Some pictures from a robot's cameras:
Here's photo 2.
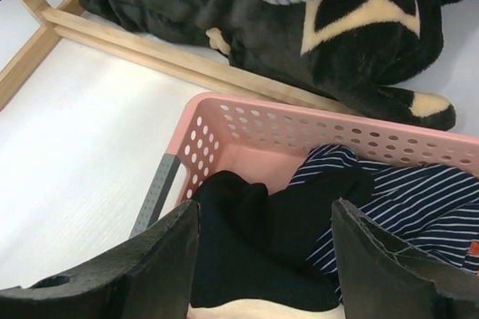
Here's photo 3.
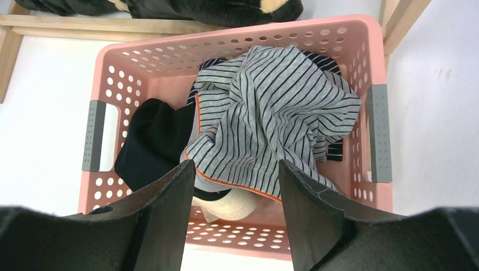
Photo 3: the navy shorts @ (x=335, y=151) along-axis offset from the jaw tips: 7 cm
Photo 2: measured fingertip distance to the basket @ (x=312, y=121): 19 cm
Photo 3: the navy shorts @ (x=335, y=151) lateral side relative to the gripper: right
